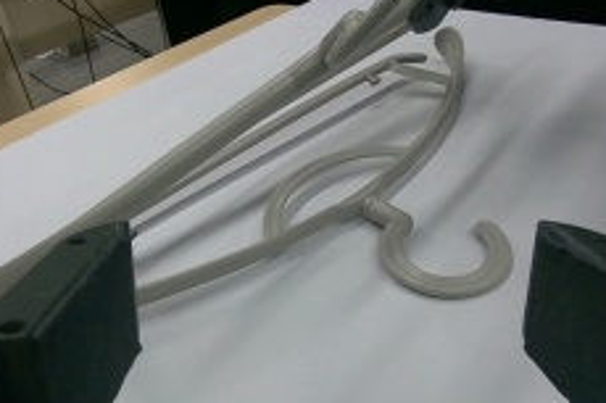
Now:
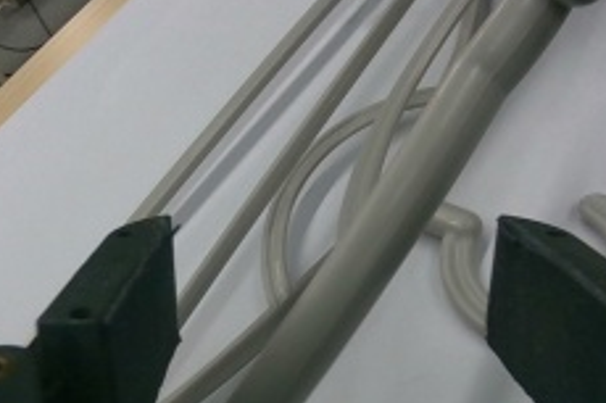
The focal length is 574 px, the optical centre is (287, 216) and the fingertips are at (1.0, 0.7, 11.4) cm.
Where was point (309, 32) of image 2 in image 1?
[329, 100]
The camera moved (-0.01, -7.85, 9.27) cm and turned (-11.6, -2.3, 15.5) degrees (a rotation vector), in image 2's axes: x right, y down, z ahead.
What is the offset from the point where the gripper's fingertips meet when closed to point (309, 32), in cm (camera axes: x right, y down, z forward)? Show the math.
Match in image 1: (329, 100)
Lens distortion: small
With the camera's turn undone = (329, 100) rotated by (11.6, 2.3, -15.5) degrees = (304, -38)
Shift in y = -38 − 32 = -70 px
Pixels from centre = -38 − 216 = -254 px
Depth = (focal length × move down − pixels from centre × move ahead) / shift = (574 × (-7.85) − (-254) × 9.27) / (-70) = (-4505.9 − (-2354.58)) / (-70) = -2151.32 / (-70) = 30.7 cm
Right of the camera = (x − centre x) × depth / focal length = (309 − 287) × 30.7 / 574 = 1.2 cm
Down from the camera = (y − centre y) × depth / focal length = (32 − 216) × 30.7 / 574 = -9.8 cm
Offset = (right, down, depth) − fingertips = (1.2, -9.8, 30.7) − (1.0, 0.7, 11.4) = (0.2, -10.5, 19.3) cm
If I closed now, would that point be between the fingertips? no
